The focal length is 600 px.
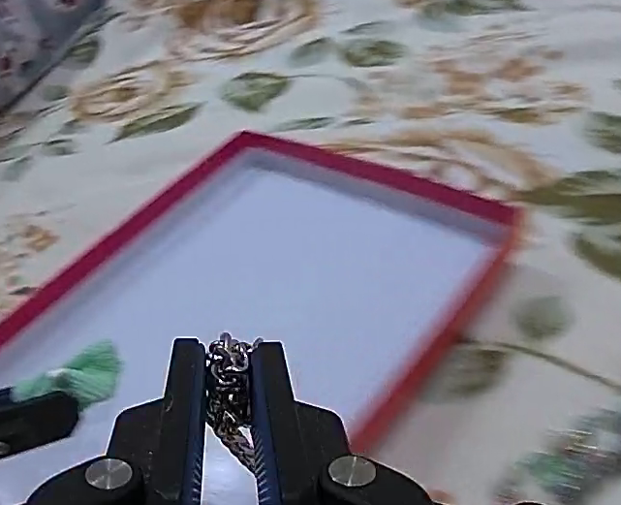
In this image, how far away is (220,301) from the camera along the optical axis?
0.34 metres

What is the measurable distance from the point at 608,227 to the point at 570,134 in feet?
0.29

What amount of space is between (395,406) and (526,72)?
0.31 meters

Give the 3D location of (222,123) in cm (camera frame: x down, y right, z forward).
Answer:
(-11.4, -7.7, 51.6)

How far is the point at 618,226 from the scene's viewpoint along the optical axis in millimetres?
315

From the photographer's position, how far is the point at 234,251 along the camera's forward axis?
1.206 feet

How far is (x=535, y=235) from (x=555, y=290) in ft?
0.15

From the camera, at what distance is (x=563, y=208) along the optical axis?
33.9cm

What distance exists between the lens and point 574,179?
351 mm

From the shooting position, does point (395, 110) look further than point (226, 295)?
Yes

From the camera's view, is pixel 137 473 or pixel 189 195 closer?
pixel 137 473

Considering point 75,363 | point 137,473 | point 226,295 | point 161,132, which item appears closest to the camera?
point 137,473

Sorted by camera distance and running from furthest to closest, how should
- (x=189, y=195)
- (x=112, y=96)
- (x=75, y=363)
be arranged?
(x=112, y=96) > (x=189, y=195) > (x=75, y=363)

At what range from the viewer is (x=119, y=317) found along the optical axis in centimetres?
34.8

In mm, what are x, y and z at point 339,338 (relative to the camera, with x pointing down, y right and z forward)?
(44, 15, 301)

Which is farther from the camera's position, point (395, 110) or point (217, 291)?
point (395, 110)

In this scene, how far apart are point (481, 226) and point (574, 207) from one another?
0.07 metres

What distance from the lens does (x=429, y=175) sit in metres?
0.39

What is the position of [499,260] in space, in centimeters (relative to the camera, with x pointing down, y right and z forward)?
(0.5, 9.4, 28.7)

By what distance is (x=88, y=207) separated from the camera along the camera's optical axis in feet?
1.55

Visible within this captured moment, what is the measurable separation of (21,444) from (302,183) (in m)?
0.26

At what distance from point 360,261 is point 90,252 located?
167mm

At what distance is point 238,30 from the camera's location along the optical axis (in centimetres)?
61.0
